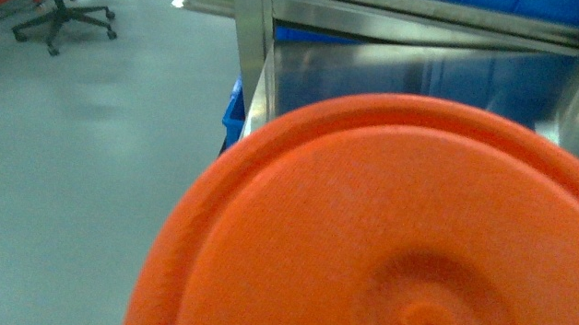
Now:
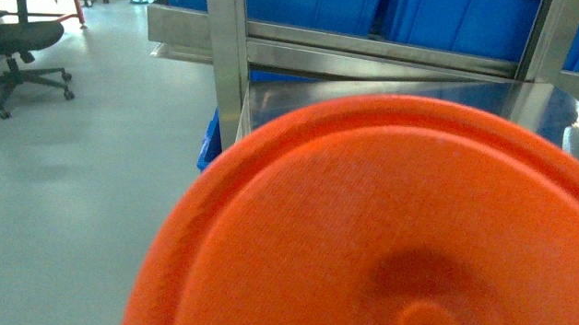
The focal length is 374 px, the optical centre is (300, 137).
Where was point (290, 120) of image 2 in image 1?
moved
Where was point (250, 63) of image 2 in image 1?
[276, 20]
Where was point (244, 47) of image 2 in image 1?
[269, 1]
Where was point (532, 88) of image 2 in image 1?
out of view
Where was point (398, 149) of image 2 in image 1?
moved
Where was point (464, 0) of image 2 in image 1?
out of view
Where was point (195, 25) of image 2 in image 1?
out of view
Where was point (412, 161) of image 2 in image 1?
moved
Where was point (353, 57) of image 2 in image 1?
[393, 17]
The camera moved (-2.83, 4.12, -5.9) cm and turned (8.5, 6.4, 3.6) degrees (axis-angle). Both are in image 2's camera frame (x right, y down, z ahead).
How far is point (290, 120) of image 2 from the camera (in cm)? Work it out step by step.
Same point in image 1: it moved, so can't triangulate
Estimated depth ≈ 8.8 cm
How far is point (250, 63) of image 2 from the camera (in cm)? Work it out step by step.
Same point in image 1: (276, 20)
Lens distortion: small
With the camera's turn undone = (276, 20) rotated by (-8.5, -6.4, -3.6) degrees = (230, 80)
Shift in x = 230 - 250 = -20 px
Pixels from centre = 230 - 300 = -70 px
Depth = (focal length · move right - pixels from centre · move ahead) / shift = (374 · (-2.83) - (-70) · (-5.9)) / (-20) = (-1058.42 - 413) / (-20) = -1471.42 / (-20) = 73.6 cm
